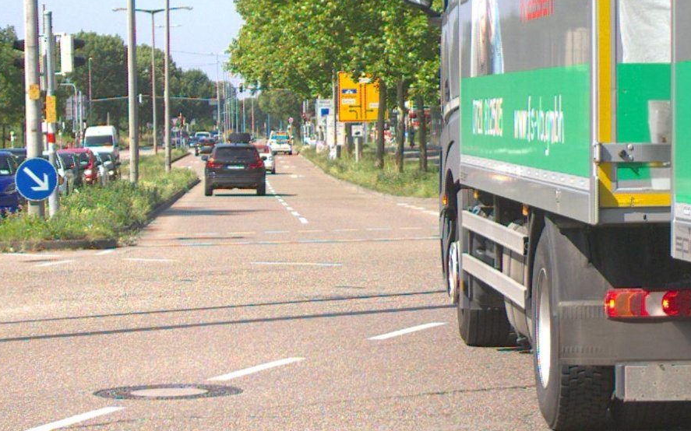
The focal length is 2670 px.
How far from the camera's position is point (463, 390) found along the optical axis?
1519 cm

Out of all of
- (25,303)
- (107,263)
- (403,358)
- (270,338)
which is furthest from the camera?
(107,263)

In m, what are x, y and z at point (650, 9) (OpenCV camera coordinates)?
(1.19, -0.80, 10.46)

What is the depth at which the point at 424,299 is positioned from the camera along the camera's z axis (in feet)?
73.4

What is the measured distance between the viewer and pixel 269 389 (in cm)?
1543

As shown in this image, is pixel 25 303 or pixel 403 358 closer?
pixel 403 358

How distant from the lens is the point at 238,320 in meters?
20.5

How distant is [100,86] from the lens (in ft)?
122

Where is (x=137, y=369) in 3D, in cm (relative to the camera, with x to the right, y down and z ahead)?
(-131, 97, 1683)

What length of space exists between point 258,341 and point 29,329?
8.01 ft

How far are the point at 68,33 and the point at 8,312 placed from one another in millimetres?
17816

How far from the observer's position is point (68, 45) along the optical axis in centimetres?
3984

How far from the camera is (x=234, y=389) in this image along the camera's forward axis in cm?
1569

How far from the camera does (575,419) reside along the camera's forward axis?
495 inches

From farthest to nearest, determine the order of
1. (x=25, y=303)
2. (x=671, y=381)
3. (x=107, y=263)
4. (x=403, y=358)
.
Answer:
1. (x=107, y=263)
2. (x=25, y=303)
3. (x=403, y=358)
4. (x=671, y=381)

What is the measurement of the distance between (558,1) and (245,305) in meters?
9.92

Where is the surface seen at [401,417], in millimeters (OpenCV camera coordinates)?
(291, 1046, 13926)

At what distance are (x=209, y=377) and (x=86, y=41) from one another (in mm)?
23988

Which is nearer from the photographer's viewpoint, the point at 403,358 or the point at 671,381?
the point at 671,381

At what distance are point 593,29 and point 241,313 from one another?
1105 centimetres

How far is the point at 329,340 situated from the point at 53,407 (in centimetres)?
407

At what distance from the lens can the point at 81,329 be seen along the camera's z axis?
20204mm
